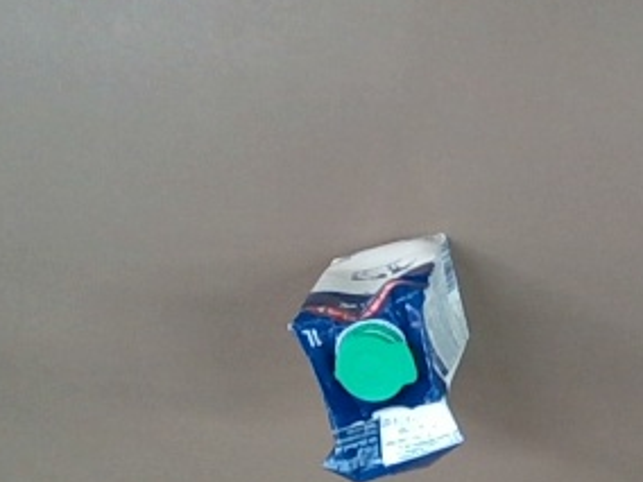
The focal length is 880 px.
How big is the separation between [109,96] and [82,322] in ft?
0.486

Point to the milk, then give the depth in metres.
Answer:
[383,360], 0.363 metres

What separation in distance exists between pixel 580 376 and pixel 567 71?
19.3 centimetres

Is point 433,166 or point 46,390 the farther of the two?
point 46,390

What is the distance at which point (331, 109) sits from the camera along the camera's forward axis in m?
0.553

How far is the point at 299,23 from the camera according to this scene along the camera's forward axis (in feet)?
1.805

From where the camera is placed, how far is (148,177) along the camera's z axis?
581 millimetres

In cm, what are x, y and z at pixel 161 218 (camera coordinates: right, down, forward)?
(-10.0, -1.4, 58.2)

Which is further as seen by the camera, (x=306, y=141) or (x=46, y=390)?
(x=46, y=390)

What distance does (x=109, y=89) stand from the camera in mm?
579

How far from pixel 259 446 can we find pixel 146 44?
0.880 feet

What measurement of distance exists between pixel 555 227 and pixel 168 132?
0.251 m

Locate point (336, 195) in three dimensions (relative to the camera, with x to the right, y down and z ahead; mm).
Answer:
(11, -28, 559)

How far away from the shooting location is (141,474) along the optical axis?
0.607 m

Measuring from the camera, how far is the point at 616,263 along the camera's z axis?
0.530 meters

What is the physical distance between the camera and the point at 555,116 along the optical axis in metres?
0.527

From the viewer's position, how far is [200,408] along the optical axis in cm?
59.4
